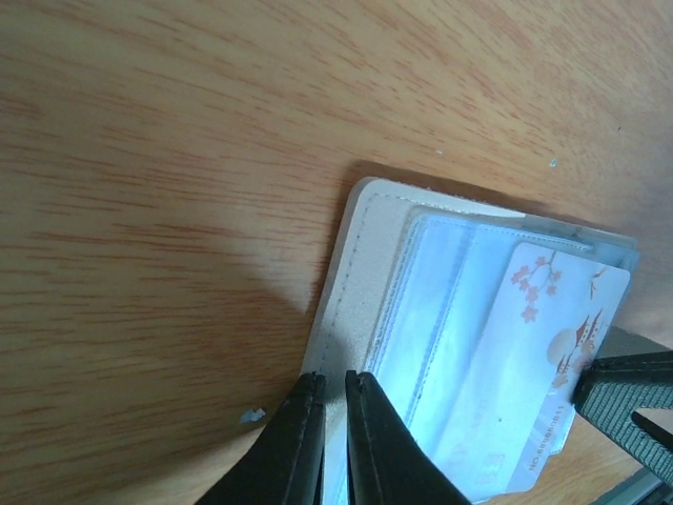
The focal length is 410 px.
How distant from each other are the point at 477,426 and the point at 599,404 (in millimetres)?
43

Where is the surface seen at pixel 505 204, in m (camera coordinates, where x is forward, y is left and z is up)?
(0.120, -0.050, 0.013)

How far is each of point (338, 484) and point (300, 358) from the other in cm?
4.0

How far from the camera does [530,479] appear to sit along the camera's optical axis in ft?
0.480

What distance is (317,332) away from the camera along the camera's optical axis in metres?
0.091

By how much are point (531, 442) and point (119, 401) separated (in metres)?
0.131

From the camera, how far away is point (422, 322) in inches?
4.03

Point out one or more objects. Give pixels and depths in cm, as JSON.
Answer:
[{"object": "card holder", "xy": [363, 263], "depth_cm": 9.0}, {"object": "white card", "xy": [547, 357], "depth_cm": 12.7}]

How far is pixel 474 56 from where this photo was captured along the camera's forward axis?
95mm

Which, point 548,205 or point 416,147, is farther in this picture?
point 548,205

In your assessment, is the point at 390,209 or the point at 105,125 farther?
the point at 390,209

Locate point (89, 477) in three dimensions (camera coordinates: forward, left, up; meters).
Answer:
(0.074, 0.044, -0.041)

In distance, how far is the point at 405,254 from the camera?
0.094 m

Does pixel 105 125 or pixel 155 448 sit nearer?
pixel 105 125

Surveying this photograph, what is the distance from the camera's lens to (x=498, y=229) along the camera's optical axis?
0.104 metres

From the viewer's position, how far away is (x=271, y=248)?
0.080 m

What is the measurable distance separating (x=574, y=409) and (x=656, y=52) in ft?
0.418

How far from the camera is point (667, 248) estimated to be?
21.1 cm
